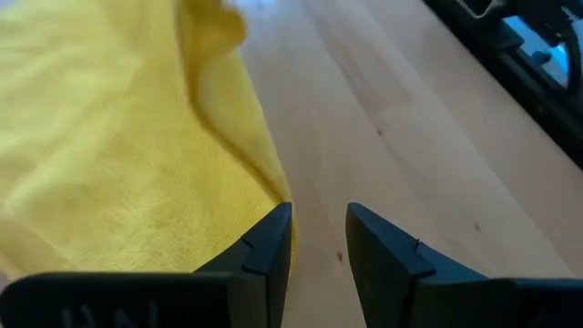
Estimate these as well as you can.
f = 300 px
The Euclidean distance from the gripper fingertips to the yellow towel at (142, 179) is 0.109 meters.
